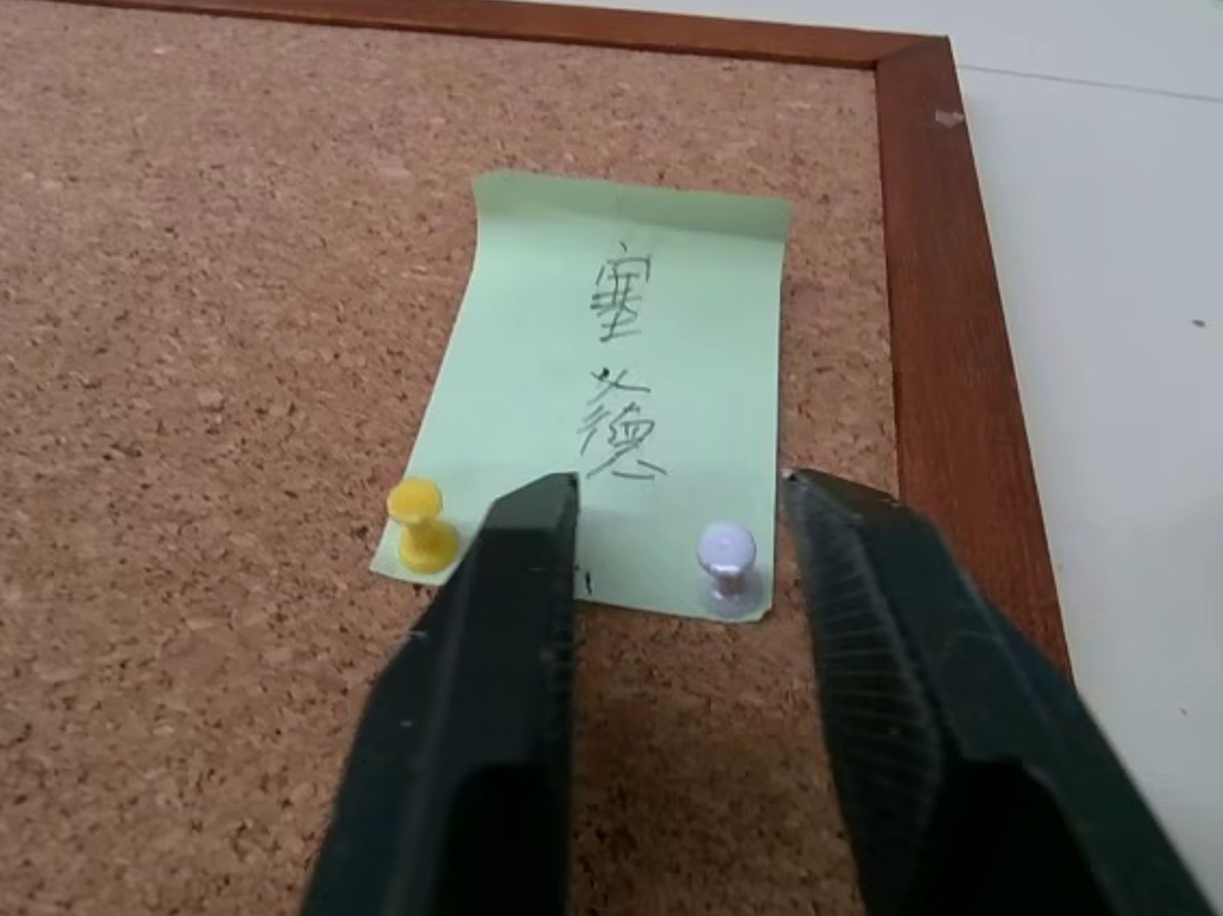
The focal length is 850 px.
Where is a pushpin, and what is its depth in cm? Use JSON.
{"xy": [426, 547], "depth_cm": 10.6}
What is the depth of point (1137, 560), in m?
0.123
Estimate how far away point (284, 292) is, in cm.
14.2
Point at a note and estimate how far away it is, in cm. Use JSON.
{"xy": [614, 348], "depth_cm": 13.1}
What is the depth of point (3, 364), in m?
0.130
